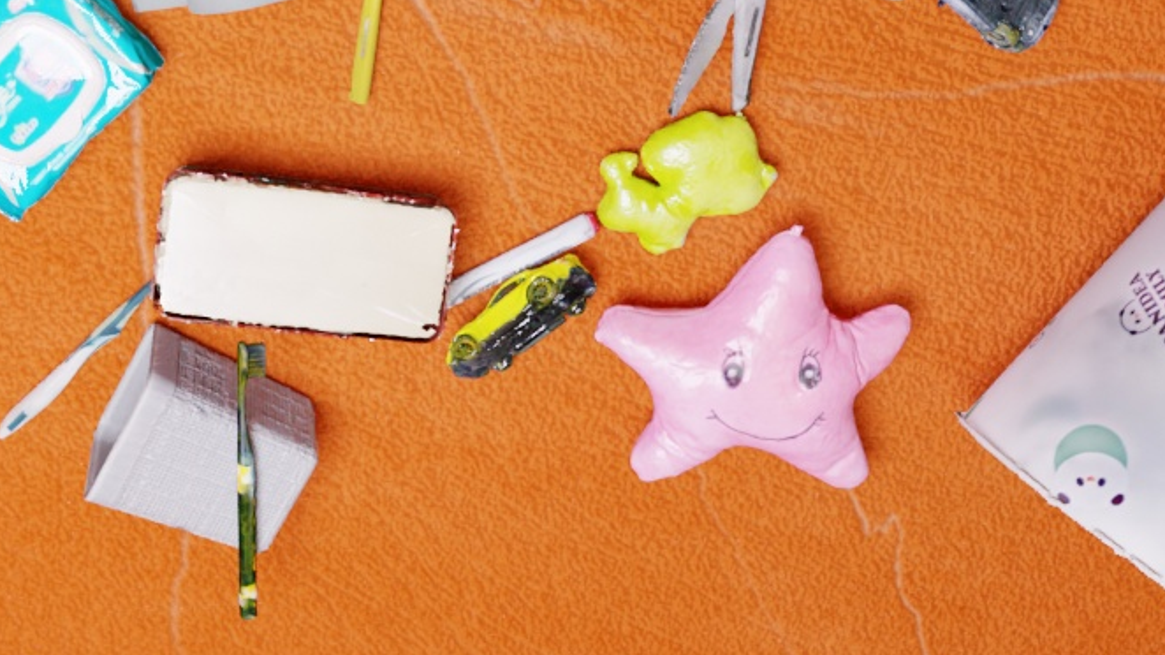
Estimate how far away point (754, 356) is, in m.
0.951
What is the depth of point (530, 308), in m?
0.966
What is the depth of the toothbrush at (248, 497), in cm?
93.1
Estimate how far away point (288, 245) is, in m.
0.883
